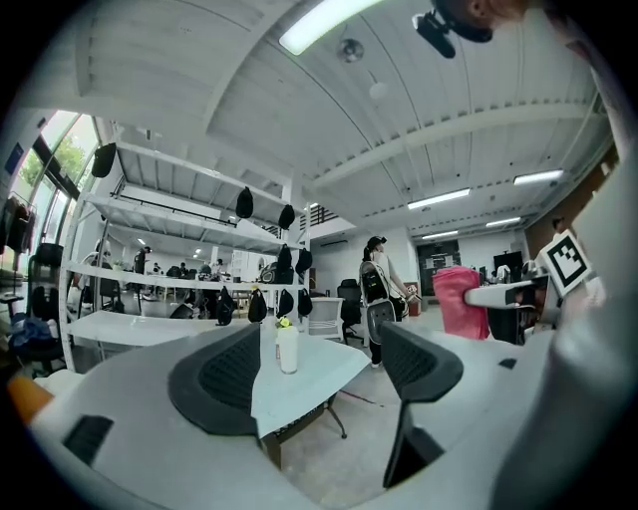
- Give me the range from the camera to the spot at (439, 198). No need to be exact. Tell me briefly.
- Estimated at 2.3 meters.
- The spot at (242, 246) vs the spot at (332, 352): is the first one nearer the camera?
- No
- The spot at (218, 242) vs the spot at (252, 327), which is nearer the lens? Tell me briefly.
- Closer: the spot at (252, 327)
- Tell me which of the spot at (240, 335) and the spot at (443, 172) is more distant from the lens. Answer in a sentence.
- The spot at (443, 172) lies farther out.
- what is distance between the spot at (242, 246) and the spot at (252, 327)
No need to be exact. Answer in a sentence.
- I'd say 1.8 meters.
